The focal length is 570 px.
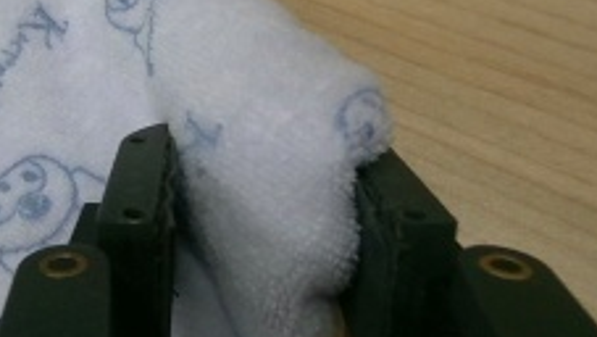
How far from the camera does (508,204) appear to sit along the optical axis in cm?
11.2

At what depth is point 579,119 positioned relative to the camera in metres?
0.12

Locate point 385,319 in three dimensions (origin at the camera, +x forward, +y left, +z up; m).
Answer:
(0.076, -0.010, -0.019)

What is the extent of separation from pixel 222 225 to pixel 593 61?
0.270ft

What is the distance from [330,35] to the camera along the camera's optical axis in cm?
13.0

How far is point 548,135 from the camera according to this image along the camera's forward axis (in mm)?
116

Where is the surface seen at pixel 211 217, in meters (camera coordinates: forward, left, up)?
(0.085, 0.013, -0.007)

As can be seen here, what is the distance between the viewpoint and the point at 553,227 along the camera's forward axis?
11.0cm

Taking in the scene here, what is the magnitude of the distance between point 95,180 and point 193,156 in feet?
0.07

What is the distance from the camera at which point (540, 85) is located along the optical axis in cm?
12.0

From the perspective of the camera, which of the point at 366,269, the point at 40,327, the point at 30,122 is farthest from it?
the point at 30,122

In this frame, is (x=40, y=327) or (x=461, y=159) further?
(x=461, y=159)

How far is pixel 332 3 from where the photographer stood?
0.13m

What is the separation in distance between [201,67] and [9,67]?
0.163 ft

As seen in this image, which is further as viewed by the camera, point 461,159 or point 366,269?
point 461,159

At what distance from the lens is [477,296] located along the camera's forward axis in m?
0.07

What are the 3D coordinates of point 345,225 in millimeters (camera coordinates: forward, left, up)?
(81, -6, -8)

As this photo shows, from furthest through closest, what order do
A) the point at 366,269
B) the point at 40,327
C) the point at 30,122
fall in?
1. the point at 30,122
2. the point at 366,269
3. the point at 40,327

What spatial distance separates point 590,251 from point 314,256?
0.180ft

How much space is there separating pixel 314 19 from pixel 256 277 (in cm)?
7.1

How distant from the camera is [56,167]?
0.10 m

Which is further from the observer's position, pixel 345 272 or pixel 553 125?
pixel 553 125

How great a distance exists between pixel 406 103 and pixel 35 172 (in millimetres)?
75
